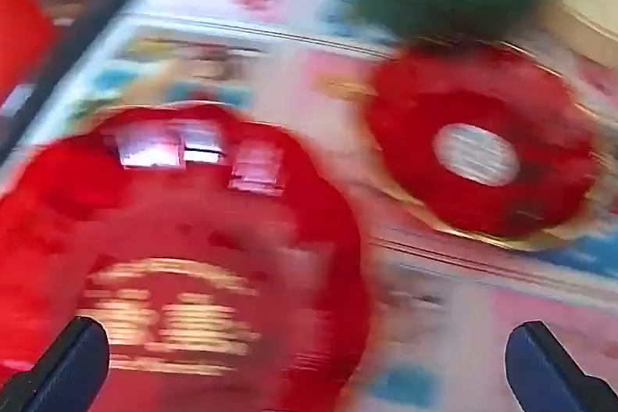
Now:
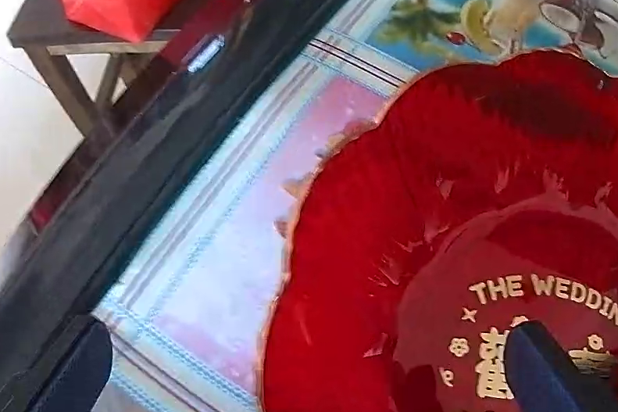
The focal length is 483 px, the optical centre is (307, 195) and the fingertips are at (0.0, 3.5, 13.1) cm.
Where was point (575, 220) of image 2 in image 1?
[157, 215]
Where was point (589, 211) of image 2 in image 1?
[168, 206]
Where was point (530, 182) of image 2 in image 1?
[122, 201]
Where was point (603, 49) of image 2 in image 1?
[245, 78]
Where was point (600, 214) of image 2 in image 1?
[177, 205]
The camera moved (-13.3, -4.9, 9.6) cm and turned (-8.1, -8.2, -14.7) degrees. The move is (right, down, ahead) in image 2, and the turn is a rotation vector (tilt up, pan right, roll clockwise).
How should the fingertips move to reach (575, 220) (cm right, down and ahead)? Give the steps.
Same point in image 1: (157, 215)
Lens distortion: too large to triangulate
Estimated depth: about 14.9 cm
Right of the camera: about 9.3 cm
Down from the camera: about 0.9 cm
From the fingertips = (right, down, depth) - fingertips = (9.3, 0.9, 14.9) - (0.0, 3.5, 13.1) = (9.3, -2.6, 1.8) cm
Between the fingers? no
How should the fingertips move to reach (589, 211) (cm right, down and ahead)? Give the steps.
Same point in image 1: (168, 206)
Lens distortion: too large to triangulate
Estimated depth: about 14.9 cm
Right of the camera: about 9.9 cm
Down from the camera: about 0.6 cm
From the fingertips = (right, down, depth) - fingertips = (9.9, 0.6, 14.9) - (0.0, 3.5, 13.1) = (9.9, -2.9, 1.8) cm
Between the fingers? no
